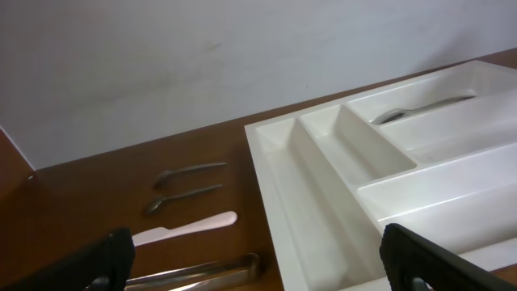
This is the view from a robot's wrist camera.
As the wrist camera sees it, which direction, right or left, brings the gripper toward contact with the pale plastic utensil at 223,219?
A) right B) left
B)
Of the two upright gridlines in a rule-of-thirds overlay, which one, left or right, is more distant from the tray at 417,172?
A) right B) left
B)
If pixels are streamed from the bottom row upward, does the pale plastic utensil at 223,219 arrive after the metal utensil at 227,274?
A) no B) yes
B)
